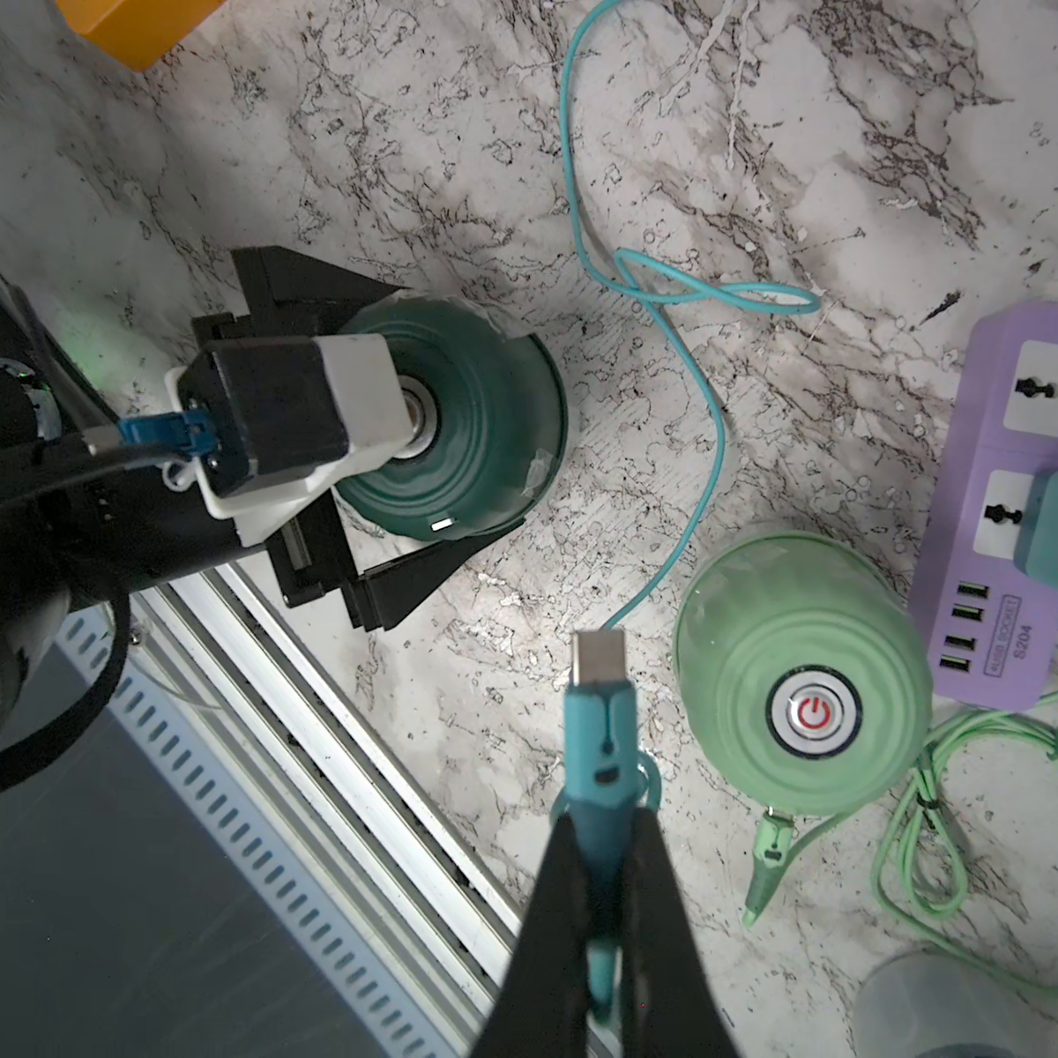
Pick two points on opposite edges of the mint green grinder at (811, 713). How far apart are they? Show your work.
Actual size ≈ 7.5 cm
Endpoints: (700, 745), (931, 680)
Size in pixels = √((931 − 700)² + (745 − 680)²) = 240 px
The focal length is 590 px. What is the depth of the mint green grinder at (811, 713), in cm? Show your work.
Depth = focal length × actual size / size in pixels = 590 × 7.5 / 240 = 18.4 cm
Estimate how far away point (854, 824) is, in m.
0.305
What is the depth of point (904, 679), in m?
0.183
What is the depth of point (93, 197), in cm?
33.1
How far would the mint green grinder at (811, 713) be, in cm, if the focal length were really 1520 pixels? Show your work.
Depth = focal length × actual size / size in pixels = 1520 × 7.5 / 240 = 47.5 cm
